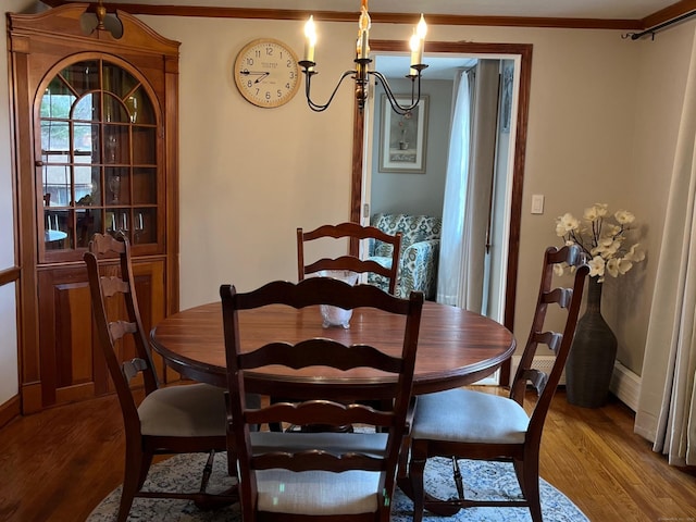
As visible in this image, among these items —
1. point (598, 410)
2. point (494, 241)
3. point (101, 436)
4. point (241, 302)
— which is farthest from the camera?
point (494, 241)

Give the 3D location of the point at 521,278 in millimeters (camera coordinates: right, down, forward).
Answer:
(1037, 107, 3793)

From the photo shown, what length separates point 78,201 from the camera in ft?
10.9

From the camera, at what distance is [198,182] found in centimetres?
367

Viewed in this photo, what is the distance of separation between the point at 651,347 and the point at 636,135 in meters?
1.32

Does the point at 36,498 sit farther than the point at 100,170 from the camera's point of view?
No

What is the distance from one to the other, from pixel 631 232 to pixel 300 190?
1916mm

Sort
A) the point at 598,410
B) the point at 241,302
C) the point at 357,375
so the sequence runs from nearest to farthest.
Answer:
the point at 241,302 → the point at 357,375 → the point at 598,410

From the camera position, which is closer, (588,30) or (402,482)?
(402,482)

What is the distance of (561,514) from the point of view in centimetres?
243

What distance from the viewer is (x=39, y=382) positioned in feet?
10.6

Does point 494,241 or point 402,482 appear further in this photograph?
point 494,241

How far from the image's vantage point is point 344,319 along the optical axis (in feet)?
7.45

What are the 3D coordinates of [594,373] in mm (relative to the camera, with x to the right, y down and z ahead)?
(1362, 622, 3510)

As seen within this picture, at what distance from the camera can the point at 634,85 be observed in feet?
12.0

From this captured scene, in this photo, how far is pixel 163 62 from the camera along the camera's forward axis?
11.4ft

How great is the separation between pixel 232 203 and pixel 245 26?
1.00 meters

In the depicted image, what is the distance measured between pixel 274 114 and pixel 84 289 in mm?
1418

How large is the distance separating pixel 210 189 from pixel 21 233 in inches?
40.4

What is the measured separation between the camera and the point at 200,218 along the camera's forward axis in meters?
3.70

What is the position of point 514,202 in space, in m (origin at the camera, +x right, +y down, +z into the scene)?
(0.98, -0.34, 3.72)

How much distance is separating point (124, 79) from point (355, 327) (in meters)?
2.05

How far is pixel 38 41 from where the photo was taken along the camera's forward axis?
10.0ft
